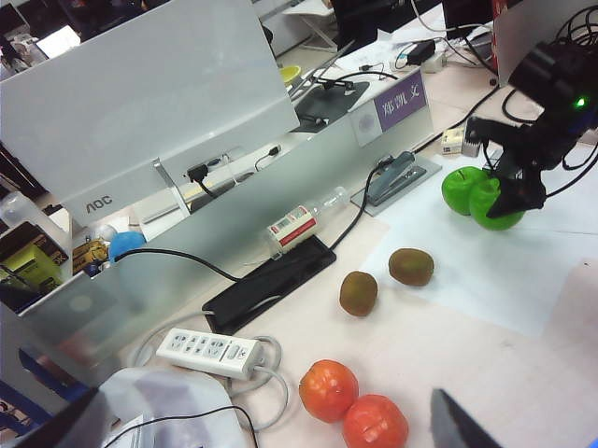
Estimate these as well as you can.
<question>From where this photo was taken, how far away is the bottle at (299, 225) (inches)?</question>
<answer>32 inches.</answer>
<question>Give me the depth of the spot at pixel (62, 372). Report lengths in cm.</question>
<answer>74 centimetres.</answer>
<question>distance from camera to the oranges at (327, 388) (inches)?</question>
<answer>21 inches.</answer>
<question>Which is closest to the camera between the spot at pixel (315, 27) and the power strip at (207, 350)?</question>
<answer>The power strip at (207, 350).</answer>
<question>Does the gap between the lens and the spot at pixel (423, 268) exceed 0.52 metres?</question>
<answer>Yes.</answer>
